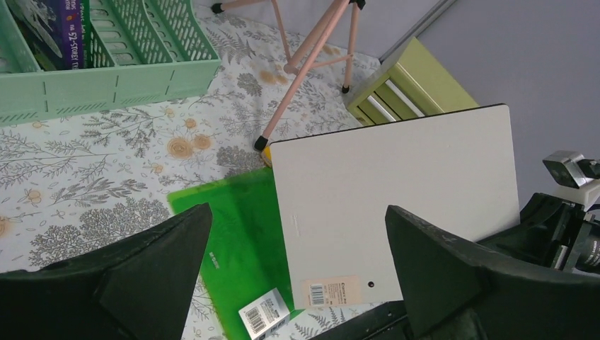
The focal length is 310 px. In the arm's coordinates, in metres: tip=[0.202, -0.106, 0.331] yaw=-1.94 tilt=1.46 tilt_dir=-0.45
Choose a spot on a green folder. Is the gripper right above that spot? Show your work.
Green folder: at (244, 269)
Going straight down, the gripper lands at: (160, 304)
Gap right in the image ~ 0.107 m
Gap up in the image ~ 0.059 m
Image right, in the arm's axes = (cos(yaw), sin(yaw)) = (cos(-1.94), sin(-1.94)) = (-0.361, -0.933)
Image up, in the arm's axes = (-sin(yaw), cos(yaw)) = (0.933, -0.361)
Move = gap right * image right + gap up * image up = 0.107 * (-0.361, -0.933) + 0.059 * (0.933, -0.361) = (0.016, -0.121) m
Goal = tip + move = (0.202, -0.106) + (0.016, -0.121) = (0.218, -0.227) m
Distance to move = sqrt(0.016**2 + (-0.121)**2) = 0.122 m
Lined up (within 0.02 m)? 0.122 >= 0.02, so no
